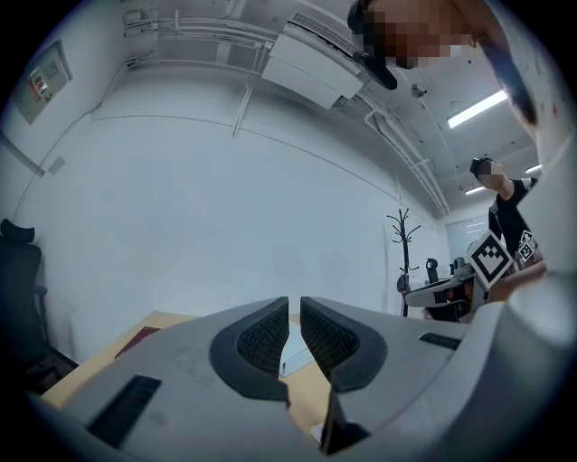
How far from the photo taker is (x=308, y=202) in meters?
1.06

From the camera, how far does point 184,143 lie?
2.409ft

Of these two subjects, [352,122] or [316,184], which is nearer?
[316,184]

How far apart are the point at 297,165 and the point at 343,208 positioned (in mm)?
572

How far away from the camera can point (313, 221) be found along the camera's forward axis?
104.4 centimetres

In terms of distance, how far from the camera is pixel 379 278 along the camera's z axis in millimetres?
1282

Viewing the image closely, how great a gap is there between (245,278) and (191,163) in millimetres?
830

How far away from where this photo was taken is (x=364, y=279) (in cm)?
117.9

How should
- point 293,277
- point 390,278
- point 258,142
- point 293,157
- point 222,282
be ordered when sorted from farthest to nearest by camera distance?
point 390,278 → point 293,157 → point 258,142 → point 293,277 → point 222,282

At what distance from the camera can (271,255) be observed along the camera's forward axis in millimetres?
860

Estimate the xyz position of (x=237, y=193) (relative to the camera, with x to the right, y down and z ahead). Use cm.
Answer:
(-33.1, -24.1, 84.1)

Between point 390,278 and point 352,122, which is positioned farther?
point 352,122

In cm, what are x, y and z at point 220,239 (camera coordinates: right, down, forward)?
(-39.7, 4.7, 74.8)

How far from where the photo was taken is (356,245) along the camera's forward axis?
3.964ft

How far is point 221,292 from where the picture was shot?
2.273ft

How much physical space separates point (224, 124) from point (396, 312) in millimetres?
2808

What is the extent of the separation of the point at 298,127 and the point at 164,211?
139.6 cm

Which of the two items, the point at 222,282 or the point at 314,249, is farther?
the point at 314,249

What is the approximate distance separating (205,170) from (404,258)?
201.1 centimetres

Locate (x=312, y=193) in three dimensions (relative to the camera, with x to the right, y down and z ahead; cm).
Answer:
(19.8, -31.6, 109.8)

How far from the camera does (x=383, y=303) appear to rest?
125.7 centimetres

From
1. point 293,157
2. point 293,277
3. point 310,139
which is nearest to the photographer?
point 293,277

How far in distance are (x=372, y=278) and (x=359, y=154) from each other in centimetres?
161.8
